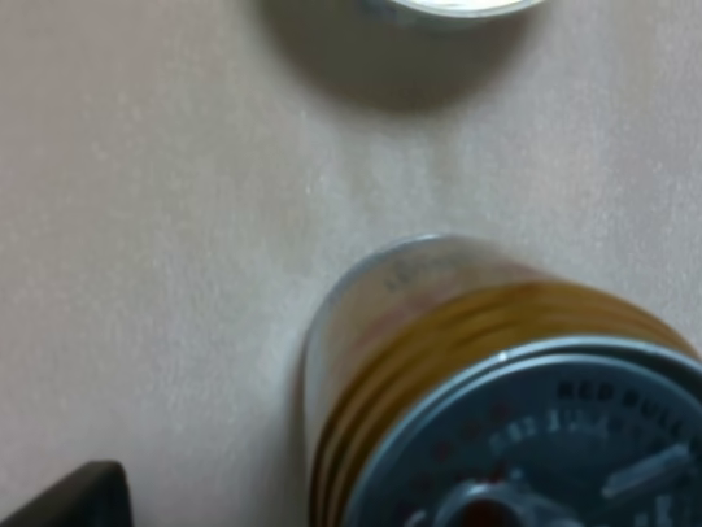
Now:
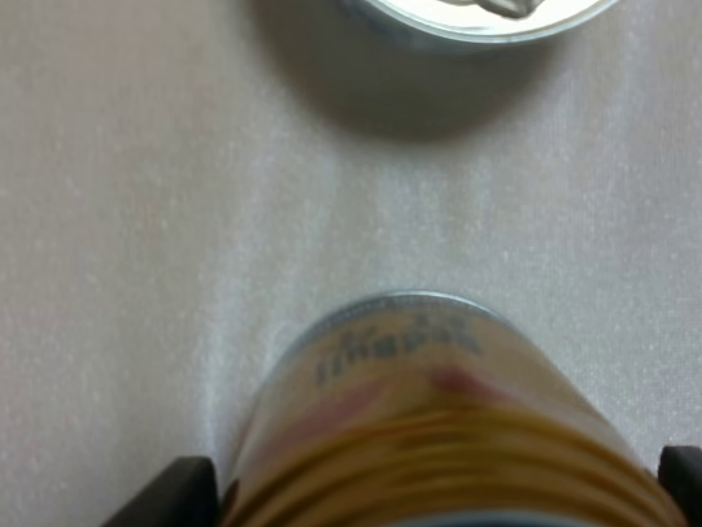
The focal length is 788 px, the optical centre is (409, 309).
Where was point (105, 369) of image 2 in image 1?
[131, 318]
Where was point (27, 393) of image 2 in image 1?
[62, 340]
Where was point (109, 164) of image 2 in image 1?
[134, 134]
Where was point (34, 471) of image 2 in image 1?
[68, 410]
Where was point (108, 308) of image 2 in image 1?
[133, 263]
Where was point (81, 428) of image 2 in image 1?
[109, 372]
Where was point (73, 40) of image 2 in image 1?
[102, 24]
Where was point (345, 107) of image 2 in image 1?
[342, 82]
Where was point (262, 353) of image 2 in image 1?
[270, 304]
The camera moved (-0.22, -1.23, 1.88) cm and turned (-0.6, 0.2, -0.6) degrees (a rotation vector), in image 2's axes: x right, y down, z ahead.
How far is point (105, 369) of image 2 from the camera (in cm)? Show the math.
Same point in image 1: (131, 318)
Lens distortion: small
Corrected for the turn = (131, 318) rotated by (0.6, -0.2, 0.6) degrees = (128, 307)
Disparity in y = 307 - 369 = -62 px
Pixels from centre = 307 - 309 = -2 px
Depth = (focal length · move down - pixels from centre · move ahead) / disparity = (788 · (-1.23) - (-2) · 1.88) / (-62) = (-969.24 - (-3.76)) / (-62) = -965.48 / (-62) = 15.6 cm
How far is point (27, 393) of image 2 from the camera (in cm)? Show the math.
Same point in image 1: (62, 340)
Lens distortion: small
Corrected for the turn = (62, 340) rotated by (0.6, -0.2, 0.6) degrees = (59, 328)
Disparity in y = 328 - 393 = -65 px
Pixels from centre = 328 - 309 = 19 px
Depth = (focal length · move down - pixels from centre · move ahead) / disparity = (788 · (-1.23) - 19 · 1.88) / (-65) = (-969.24 - 35.72) / (-65) = -1004.96 / (-65) = 15.5 cm
